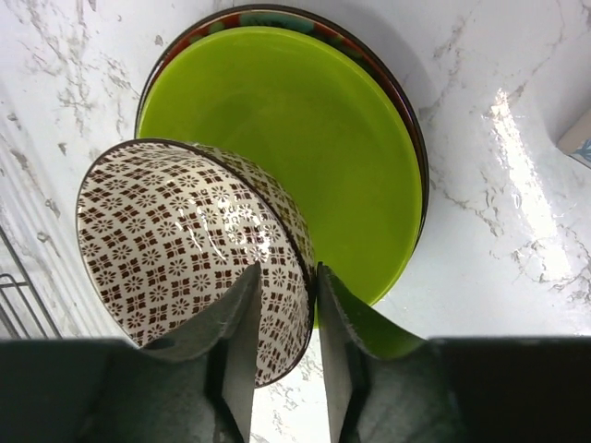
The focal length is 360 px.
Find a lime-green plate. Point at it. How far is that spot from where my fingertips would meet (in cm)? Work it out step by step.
Where the fingertips would meet: at (289, 272), depth ≈ 14.9 cm
Lime-green plate: at (271, 96), depth ≈ 16.9 cm
Ahead = object depth − fingertip depth = 16.9 − 14.9 = 2.0 cm
Right of the fingertips ≈ -0.8 cm
Down from the fingertips ≈ -8.0 cm
Straight-line distance = √(ahead² + right² + down²) = √(2.0² + (-0.8)² + (-8.0)²) = 8.3 cm
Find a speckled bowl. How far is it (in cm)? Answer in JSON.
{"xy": [175, 216], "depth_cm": 18.2}
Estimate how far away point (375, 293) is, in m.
0.17
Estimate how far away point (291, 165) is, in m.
0.18
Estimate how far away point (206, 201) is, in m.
0.18
